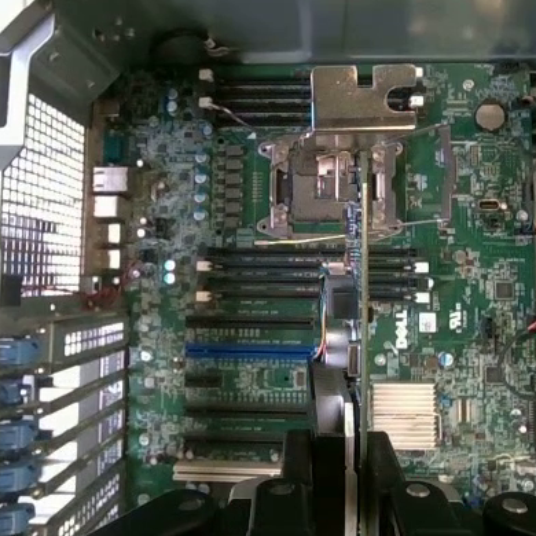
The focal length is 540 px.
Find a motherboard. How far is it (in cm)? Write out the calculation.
Pixel: (242, 191)
Edges: (123, 286), (534, 283)
Size in pixels = sqrt((534 - 123)^2 + (286 - 283)^2) = 411 px
Real size: about 28.7 cm
Depth = focal length * real size / size in pixels = 540 * 28.7 / 411 = 37.7 cm
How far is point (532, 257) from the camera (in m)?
0.37
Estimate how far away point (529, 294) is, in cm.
36.6
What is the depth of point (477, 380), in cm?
36.4
